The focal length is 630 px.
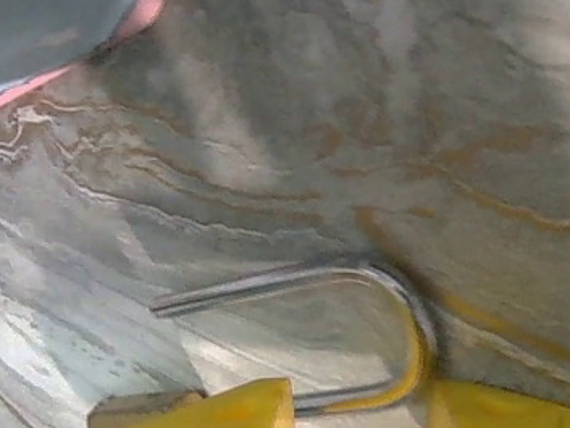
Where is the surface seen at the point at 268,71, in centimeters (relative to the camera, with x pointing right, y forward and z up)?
(-0.2, 9.3, 2.1)

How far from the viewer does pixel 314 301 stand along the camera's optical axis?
0.102 meters

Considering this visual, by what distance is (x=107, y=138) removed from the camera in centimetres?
12.1

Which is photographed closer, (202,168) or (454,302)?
(454,302)

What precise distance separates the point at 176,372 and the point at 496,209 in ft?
0.255

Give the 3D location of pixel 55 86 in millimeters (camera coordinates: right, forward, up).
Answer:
(-44, 125, 25)

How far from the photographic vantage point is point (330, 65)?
0.086 meters

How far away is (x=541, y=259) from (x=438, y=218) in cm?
1.4

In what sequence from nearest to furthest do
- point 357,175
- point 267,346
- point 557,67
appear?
point 557,67
point 357,175
point 267,346

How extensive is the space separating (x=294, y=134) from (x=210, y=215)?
0.025 meters

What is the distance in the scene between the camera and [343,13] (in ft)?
0.271

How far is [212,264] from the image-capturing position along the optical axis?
0.114 m

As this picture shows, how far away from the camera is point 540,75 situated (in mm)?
70

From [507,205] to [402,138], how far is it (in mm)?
16

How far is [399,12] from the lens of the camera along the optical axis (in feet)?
0.255

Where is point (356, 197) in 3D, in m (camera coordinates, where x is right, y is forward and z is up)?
(0.010, 0.091, 0.002)

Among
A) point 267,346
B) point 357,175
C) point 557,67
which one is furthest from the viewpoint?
point 267,346

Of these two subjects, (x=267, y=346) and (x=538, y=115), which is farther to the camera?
(x=267, y=346)

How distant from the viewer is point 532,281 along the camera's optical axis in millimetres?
78

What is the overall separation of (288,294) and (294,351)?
0.034 ft

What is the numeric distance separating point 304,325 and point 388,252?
2.3 centimetres

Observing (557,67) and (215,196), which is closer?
(557,67)

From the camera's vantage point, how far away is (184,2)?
99 mm
